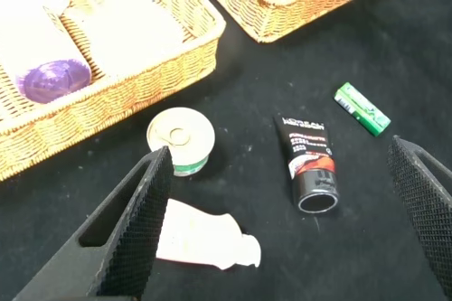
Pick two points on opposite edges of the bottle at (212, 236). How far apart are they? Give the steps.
Real span ≈ 4.5 cm
Endpoints: (206, 264), (217, 215)
Apparent span = √((217 - 206)² + (264 - 215)²) = 50 px
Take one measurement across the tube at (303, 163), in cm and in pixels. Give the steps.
Real span ≈ 4.7 cm
Endpoints: (288, 167), (330, 157)
Apparent span = √((330 - 288)² + (167 - 157)²) = 43 px
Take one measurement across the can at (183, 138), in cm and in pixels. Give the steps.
Real span ≈ 6.8 cm
Endpoints: (160, 113), (205, 162)
Apparent span = √((205 - 160)² + (162 - 113)²) = 67 px
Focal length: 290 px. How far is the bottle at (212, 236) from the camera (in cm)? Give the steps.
Distance from the camera = focal length · real span / apparent span = 290 · 4.5 / 50 = 26.1 cm
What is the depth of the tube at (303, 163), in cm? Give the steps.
Distance from the camera = focal length · real span / apparent span = 290 · 4.7 / 43 = 31.7 cm
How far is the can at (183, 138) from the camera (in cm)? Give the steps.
Distance from the camera = focal length · real span / apparent span = 290 · 6.8 / 67 = 29.4 cm
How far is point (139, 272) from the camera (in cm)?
8.8
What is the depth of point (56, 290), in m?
0.063
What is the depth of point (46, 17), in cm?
28.4
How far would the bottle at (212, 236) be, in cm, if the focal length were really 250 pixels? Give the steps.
Distance from the camera = focal length · real span / apparent span = 250 · 4.5 / 50 = 22.5 cm
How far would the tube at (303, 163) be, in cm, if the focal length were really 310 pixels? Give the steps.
Distance from the camera = focal length · real span / apparent span = 310 · 4.7 / 43 = 33.9 cm
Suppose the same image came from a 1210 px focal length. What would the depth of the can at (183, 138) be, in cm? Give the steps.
Distance from the camera = focal length · real span / apparent span = 1210 · 6.8 / 67 = 122.8 cm
